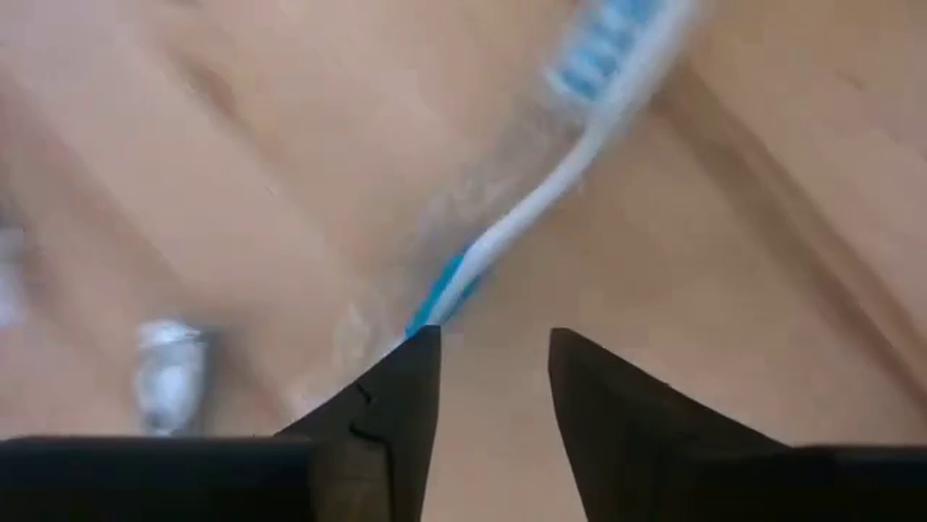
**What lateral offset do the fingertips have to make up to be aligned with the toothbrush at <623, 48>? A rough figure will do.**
Right 3 cm

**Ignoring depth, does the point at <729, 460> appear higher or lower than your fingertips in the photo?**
Lower

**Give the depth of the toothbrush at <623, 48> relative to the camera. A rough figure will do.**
Roughly 11 cm

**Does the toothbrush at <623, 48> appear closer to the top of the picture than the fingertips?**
Yes

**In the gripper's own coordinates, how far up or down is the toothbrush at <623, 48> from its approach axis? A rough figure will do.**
Up 6 cm

